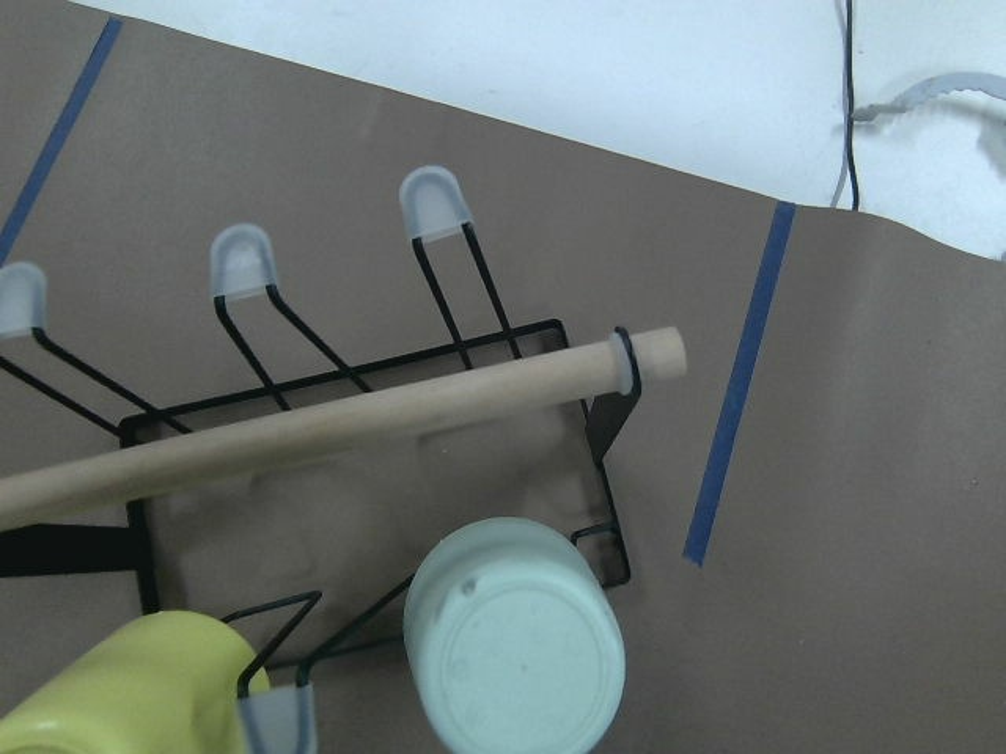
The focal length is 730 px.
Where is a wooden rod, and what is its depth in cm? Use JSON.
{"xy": [302, 435], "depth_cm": 19.6}
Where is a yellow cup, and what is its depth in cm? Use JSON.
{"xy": [151, 690], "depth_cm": 22.4}
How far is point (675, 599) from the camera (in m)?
0.350
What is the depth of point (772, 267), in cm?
38.4
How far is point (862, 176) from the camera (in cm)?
49.0
